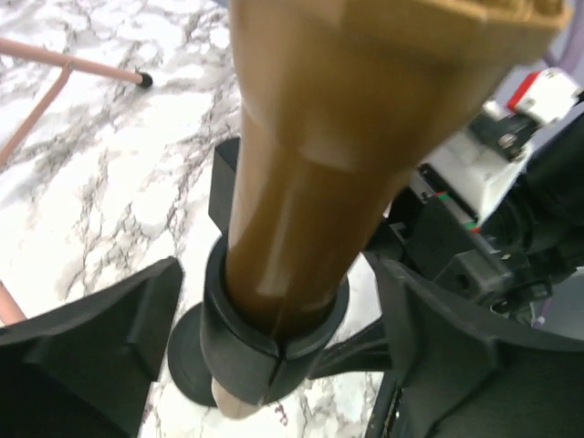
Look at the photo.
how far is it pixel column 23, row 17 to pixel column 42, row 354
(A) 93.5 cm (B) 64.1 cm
(B) 64.1 cm
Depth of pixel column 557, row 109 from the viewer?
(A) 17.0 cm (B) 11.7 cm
(A) 17.0 cm
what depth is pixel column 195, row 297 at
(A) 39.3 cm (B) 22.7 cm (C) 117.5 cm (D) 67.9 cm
(A) 39.3 cm
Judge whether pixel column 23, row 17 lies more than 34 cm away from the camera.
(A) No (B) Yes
(B) Yes
